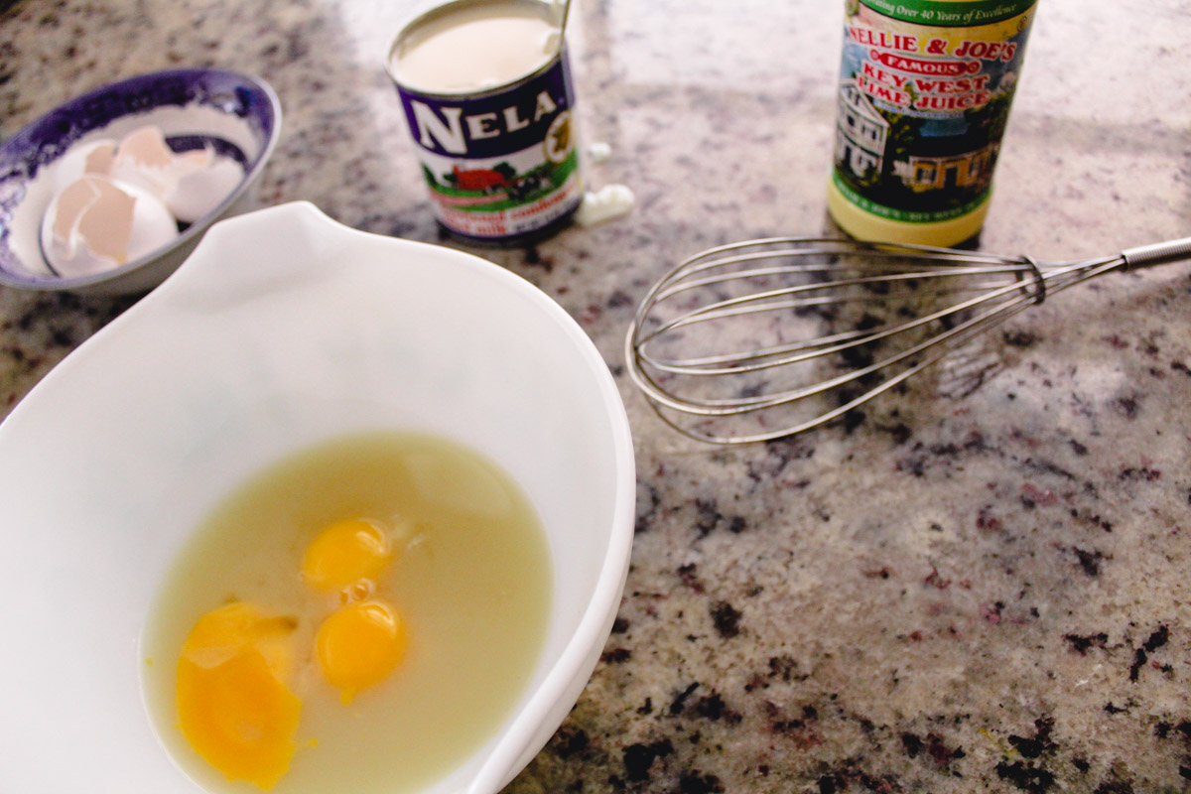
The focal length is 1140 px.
<question>how wide would u say the cracked eggshell seen at column 102, row 226 is
Use millimetres. Roughly is fine.</question>
<answer>41 mm</answer>
<question>Determine whether the raw egg seen at column 359, row 645 is narrower than 50 mm.</question>
<answer>yes</answer>
<question>I'd like to know the width of the can label seen at column 499, row 154. Use millimetres. Roughly is fine.</question>
<answer>67 mm</answer>
<question>In the actual world, the can label seen at column 499, row 154 is how far from the cracked eggshell seen at column 102, row 226 (millimetres)? Roughly is fine.</question>
<answer>175 mm</answer>
<question>What's the depth of the cracked eggshell seen at column 102, row 226 in this frame (millimetres)? Roughly is fine.</question>
<answer>496 mm</answer>
